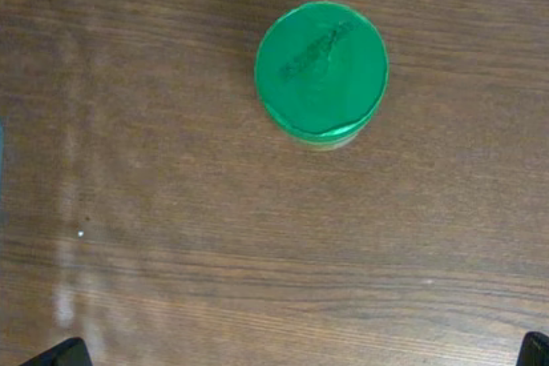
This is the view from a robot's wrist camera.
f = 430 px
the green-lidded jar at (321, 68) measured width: 0.064 meters
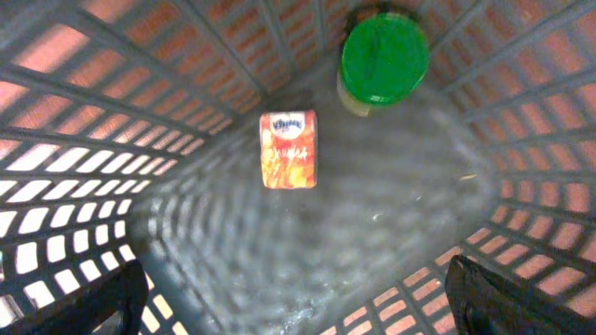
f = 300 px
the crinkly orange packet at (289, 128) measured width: 0.055 meters
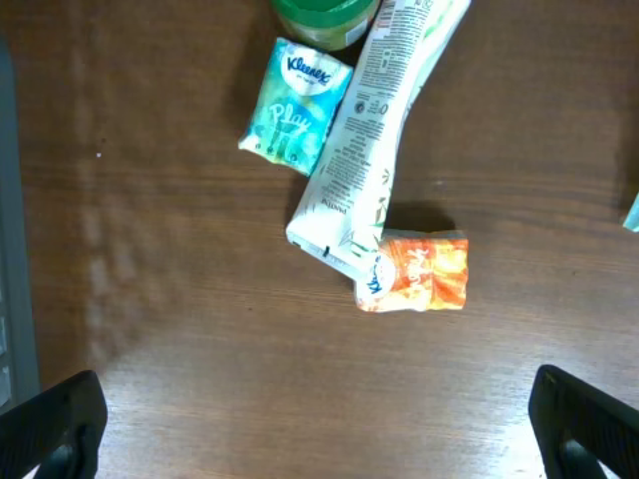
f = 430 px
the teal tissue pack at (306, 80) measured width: 0.048 meters
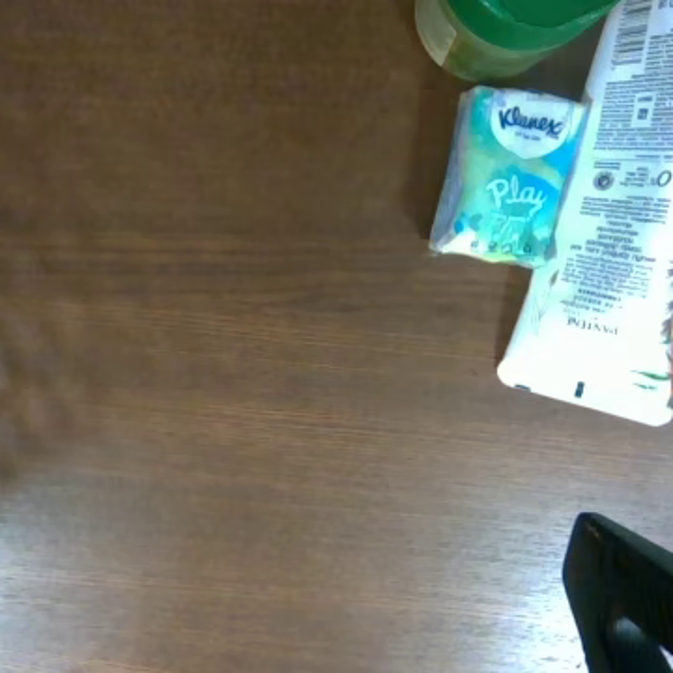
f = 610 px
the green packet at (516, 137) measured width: 0.049 meters
